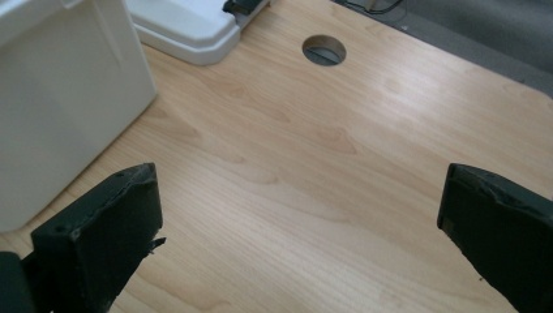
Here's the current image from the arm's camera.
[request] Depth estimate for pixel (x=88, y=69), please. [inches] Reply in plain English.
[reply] Relative to the camera, pixel (x=88, y=69) sits at a depth of 7.0 inches.
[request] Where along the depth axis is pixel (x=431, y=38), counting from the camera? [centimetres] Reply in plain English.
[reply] Looking through the camera, pixel (x=431, y=38) is about 122.9 centimetres away.
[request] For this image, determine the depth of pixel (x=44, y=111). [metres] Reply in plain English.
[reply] Pixel (x=44, y=111) is at a depth of 0.166 metres.
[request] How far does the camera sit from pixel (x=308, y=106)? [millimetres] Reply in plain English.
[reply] Pixel (x=308, y=106) is at a depth of 271 millimetres.
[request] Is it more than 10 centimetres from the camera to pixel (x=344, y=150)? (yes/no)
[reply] Yes
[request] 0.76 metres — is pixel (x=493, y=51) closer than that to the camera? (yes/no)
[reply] No
